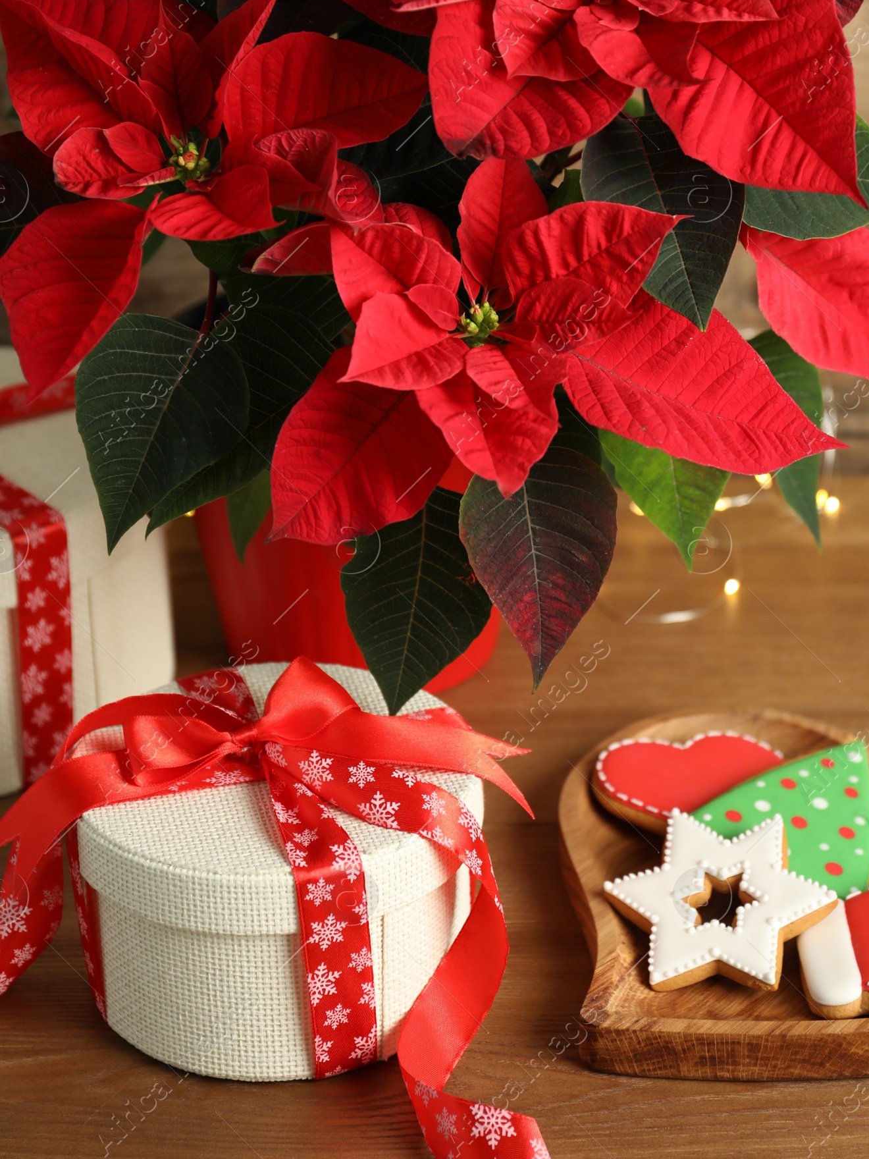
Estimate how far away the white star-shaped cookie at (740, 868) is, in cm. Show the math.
Opposite edges: (605, 896), (836, 896)
Physical size ~ 8.2 cm
Size in the image = 836 - 605 = 231 px
Focal length ~ 3380 px
Depth = focal length * physical size / size in the image = 3380 * 8.2 / 231 = 120.0 cm
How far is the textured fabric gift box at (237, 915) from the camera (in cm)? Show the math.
Opposite edges: (84, 878), (470, 878)
Physical size ~ 13.1 cm
Size in the image = 470 - 84 = 386 px
Depth = focal length * physical size / size in the image = 3380 * 13.1 / 386 = 114.7 cm
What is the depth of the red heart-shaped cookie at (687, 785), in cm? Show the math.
Opposite edges: (592, 779), (783, 761)
Physical size ~ 7.2 cm
Size in the image = sqrt((783 - 592)**2 + (779 - 761)**2) = 192 px
Depth = focal length * physical size / size in the image = 3380 * 7.2 / 192 = 126.8 cm
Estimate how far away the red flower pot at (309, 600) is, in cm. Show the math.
Opposite edges: (195, 526), (490, 657)
Physical size ~ 12.5 cm
Size in the image = sqrt((490 - 195)**2 + (657 - 526)**2) = 323 px
Depth = focal length * physical size / size in the image = 3380 * 12.5 / 323 = 130.8 cm
